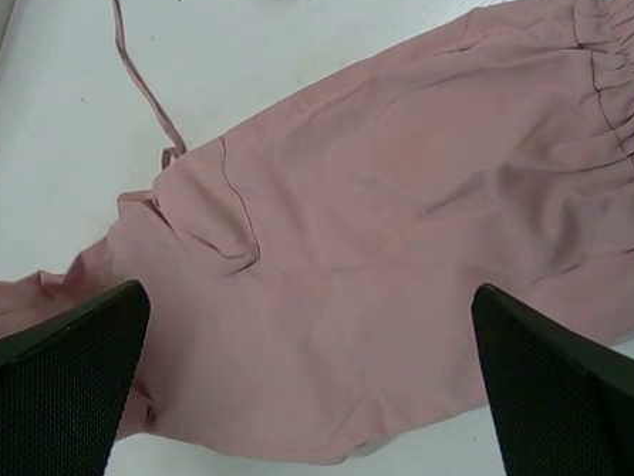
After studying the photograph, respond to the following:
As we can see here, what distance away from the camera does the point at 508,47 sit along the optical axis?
0.981 feet

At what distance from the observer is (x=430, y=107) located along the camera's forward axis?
341 mm

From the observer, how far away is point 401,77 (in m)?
0.349

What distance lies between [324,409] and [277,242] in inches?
5.88

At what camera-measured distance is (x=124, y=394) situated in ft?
0.444

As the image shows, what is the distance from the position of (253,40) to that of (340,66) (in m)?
0.089

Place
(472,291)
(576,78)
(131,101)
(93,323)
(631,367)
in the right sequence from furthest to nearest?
(131,101)
(472,291)
(576,78)
(93,323)
(631,367)

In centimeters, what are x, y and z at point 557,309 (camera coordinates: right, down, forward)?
(14.2, 4.2, 32.4)

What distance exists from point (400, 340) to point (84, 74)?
1.503ft

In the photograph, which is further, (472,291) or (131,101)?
(131,101)

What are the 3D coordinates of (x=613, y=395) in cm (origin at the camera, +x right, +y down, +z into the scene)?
(4.1, 2.2, 7.6)

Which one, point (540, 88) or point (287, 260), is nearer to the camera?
point (540, 88)

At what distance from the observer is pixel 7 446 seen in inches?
3.43

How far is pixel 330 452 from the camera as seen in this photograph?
0.470 m

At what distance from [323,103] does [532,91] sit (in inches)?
5.99

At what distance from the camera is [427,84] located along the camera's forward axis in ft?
1.111

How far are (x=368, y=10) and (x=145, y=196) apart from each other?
0.302 metres

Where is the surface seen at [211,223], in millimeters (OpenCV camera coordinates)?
(-91, -12, 485)

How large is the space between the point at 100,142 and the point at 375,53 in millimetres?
378

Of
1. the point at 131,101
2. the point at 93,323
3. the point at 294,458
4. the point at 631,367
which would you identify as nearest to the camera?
the point at 631,367

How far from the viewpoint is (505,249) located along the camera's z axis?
0.336 m

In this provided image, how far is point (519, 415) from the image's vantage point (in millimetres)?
113
